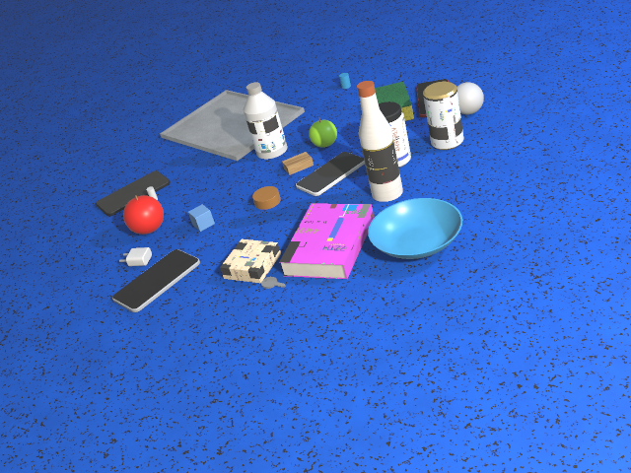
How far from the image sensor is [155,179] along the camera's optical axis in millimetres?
1848

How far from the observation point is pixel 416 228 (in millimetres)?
1508

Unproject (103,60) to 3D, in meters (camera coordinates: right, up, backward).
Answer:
(-0.627, 0.520, -2.514)

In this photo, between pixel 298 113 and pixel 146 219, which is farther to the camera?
pixel 298 113

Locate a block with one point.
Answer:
(298, 163)

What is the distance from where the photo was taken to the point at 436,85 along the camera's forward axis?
1668mm

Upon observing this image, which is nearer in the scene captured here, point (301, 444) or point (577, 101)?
point (301, 444)

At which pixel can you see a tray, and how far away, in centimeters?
[223, 125], 199.6 centimeters

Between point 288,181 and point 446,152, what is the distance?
0.323 metres

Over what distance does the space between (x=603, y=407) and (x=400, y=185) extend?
0.624 m

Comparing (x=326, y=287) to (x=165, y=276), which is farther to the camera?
(x=165, y=276)

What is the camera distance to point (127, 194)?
1823mm

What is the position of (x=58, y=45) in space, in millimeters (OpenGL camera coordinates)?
(-816, 606, -2704)

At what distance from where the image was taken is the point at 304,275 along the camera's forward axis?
1.473 m

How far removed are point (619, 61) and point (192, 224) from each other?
38.44 inches

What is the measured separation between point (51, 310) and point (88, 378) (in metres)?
0.228

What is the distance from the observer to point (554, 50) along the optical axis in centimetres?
193.9

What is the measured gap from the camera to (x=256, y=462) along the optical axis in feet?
3.824

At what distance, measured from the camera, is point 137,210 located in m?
1.649
